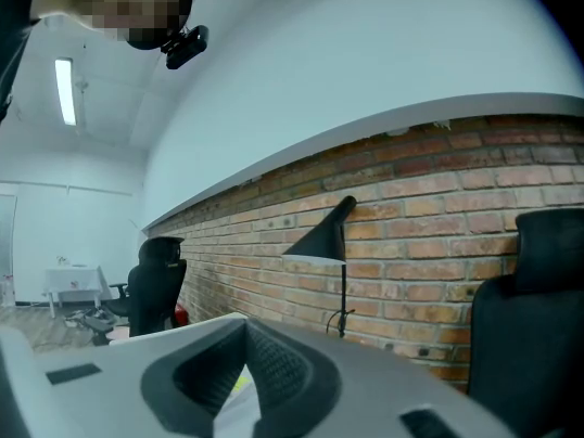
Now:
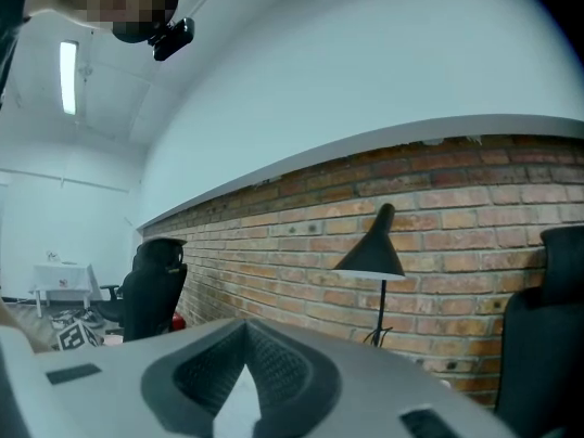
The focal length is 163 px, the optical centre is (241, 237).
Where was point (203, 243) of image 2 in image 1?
[200, 240]
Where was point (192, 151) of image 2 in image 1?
[186, 156]
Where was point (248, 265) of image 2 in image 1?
[237, 257]
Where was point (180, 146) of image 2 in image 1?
[176, 151]
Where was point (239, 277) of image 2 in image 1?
[230, 268]
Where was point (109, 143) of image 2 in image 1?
[110, 150]
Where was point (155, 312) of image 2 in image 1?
[158, 305]
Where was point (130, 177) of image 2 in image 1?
[133, 181]
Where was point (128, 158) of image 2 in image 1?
[130, 163]
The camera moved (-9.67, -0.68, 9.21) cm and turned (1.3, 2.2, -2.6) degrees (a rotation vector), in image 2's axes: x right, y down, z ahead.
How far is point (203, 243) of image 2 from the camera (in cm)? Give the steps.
Match in image 1: (200, 240)
Lens distortion: small
Without the rotation = (200, 240) rotated by (-1.3, -2.2, 2.6) degrees = (193, 242)
Shift in x = 193 - 203 = -10 px
Pixels from centre = 193 - 241 = -48 px
Depth = (focal length * move right - pixels from centre * move ahead) / shift = (163 * (-9.67) - (-48) * 9.21) / (-10) = (-1576.21 - (-442.08)) / (-10) = -1134.13 / (-10) = 113.4 cm
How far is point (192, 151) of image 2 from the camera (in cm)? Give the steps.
Match in image 1: (186, 156)
Lens distortion: too large to triangulate
Depth by eye ~ 110.6 cm
